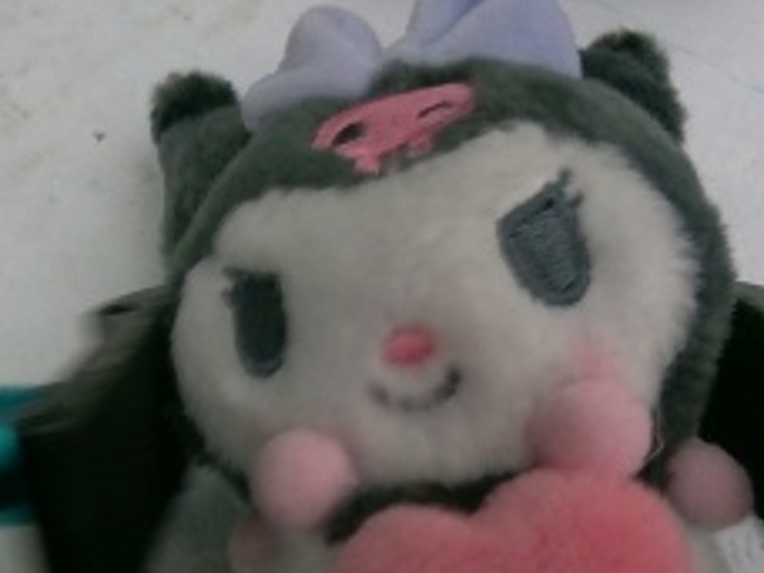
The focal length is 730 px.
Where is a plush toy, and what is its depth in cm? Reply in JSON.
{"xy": [450, 269], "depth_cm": 6.6}
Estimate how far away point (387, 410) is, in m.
0.07
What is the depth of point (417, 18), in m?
0.09
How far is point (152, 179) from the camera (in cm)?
13.2
